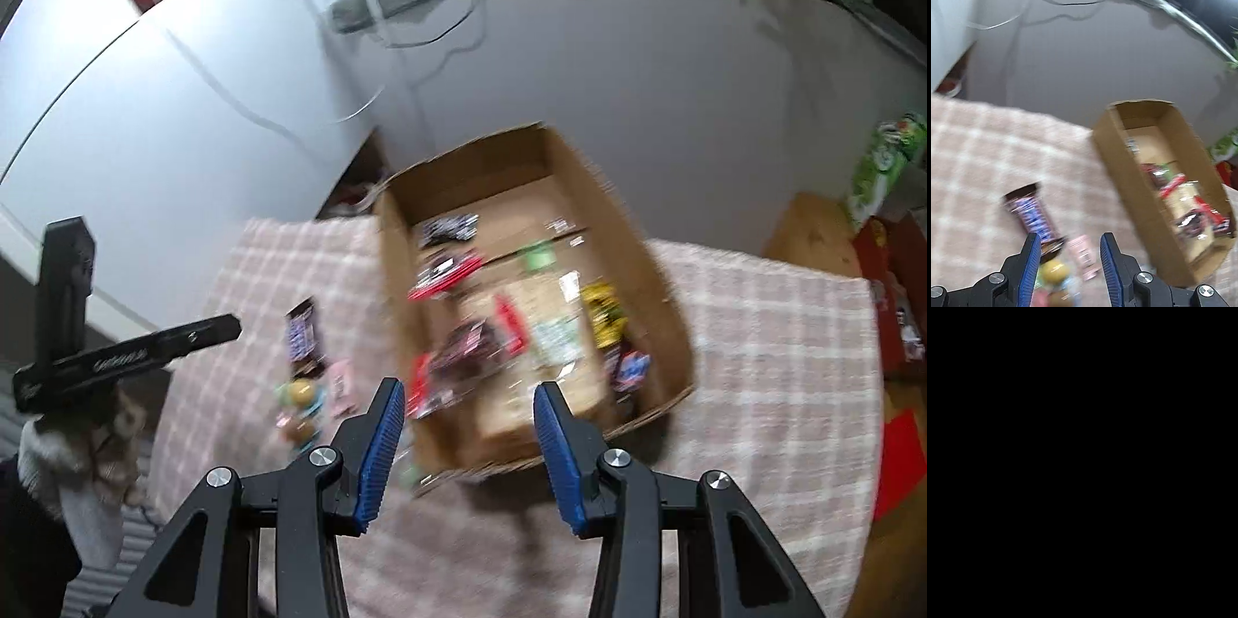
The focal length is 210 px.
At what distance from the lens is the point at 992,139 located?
23.9 cm

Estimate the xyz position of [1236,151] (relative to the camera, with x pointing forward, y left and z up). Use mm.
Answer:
(775, -700, 35)

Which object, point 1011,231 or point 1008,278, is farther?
point 1011,231

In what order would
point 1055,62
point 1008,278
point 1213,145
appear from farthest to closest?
point 1213,145
point 1055,62
point 1008,278

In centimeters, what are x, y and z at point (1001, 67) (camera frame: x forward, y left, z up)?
(63.6, 27.6, 30.6)

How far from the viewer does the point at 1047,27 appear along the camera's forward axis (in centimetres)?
52.7

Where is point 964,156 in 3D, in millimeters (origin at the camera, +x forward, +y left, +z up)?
(213, 137, 0)

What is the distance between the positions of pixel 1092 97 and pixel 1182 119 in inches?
18.17

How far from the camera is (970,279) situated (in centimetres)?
14.9

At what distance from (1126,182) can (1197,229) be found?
4.24 inches

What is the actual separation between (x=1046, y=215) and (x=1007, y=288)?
141 millimetres

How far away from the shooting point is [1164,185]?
0.240m

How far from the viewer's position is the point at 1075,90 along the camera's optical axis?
28.59 inches

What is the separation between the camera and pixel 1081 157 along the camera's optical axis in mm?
280

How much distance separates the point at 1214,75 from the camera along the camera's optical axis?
604 mm

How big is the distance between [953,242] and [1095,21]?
606 mm

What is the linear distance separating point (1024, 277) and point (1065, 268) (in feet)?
0.414

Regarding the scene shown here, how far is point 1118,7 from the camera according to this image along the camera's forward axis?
47.0cm

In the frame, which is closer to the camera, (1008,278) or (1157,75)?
(1008,278)

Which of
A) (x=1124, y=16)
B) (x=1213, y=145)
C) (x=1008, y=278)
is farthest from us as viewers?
(x=1213, y=145)

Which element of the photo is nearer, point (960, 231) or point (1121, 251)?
point (960, 231)

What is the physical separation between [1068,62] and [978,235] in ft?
1.948

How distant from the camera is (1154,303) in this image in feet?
0.182
